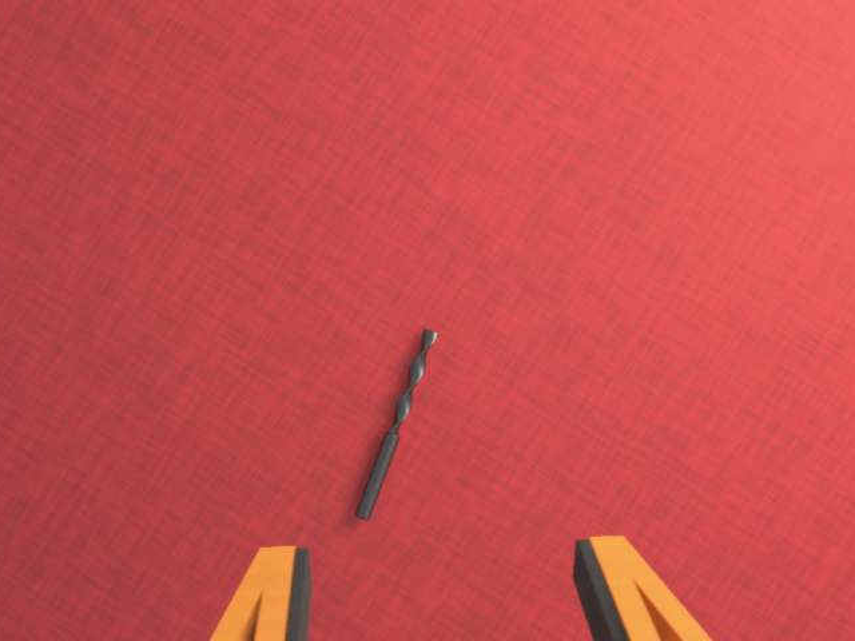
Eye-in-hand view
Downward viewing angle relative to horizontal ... 87 degrees
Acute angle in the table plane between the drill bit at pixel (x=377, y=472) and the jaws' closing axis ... 68 degrees
